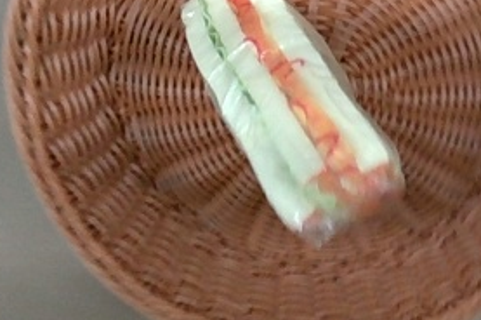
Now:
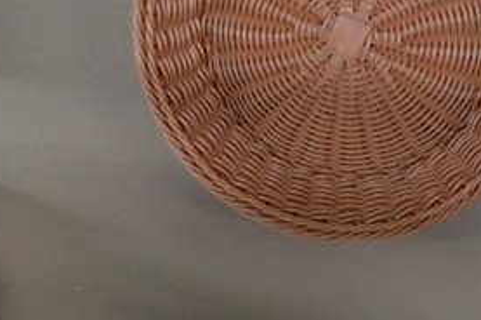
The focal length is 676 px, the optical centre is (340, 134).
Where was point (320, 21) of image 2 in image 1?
hidden
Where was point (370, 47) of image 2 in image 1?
hidden
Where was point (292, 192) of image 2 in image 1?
[253, 297]
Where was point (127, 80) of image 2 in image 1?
[18, 159]
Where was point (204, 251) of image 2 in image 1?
out of view
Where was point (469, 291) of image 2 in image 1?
out of view
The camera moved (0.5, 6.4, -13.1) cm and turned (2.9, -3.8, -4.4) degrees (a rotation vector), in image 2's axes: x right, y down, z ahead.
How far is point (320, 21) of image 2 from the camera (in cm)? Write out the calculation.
Same point in image 1: hidden, so can't triangulate
Depth ≈ 49.6 cm
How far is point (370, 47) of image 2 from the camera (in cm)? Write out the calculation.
Same point in image 1: hidden, so can't triangulate
Depth ≈ 49.7 cm
